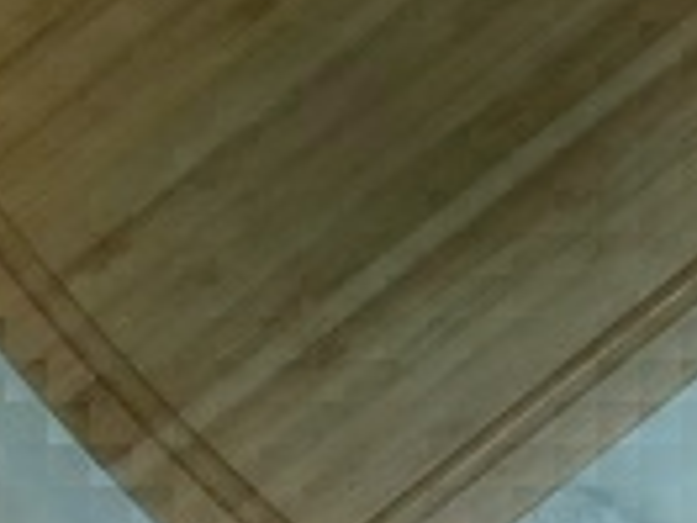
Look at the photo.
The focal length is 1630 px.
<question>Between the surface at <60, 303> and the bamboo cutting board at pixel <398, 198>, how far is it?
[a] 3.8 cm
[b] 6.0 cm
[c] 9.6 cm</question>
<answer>[c]</answer>
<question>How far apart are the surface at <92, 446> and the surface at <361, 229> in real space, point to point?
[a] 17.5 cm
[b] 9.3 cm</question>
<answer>[b]</answer>
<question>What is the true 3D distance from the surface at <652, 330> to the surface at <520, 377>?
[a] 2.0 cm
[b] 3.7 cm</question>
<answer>[b]</answer>
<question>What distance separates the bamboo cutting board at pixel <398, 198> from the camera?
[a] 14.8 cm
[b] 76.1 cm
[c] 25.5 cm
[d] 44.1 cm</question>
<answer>[d]</answer>
